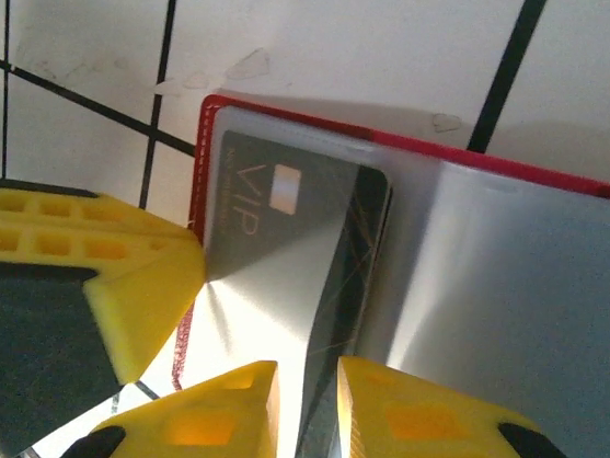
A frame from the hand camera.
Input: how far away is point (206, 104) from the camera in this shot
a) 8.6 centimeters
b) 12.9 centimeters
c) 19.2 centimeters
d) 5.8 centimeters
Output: b)
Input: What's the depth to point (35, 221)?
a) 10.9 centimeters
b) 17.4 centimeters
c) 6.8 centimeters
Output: a)
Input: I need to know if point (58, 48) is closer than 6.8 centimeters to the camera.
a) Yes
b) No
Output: b)
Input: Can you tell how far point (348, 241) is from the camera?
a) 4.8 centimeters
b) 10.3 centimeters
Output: b)
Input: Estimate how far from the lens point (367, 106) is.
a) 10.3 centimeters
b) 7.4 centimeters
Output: a)
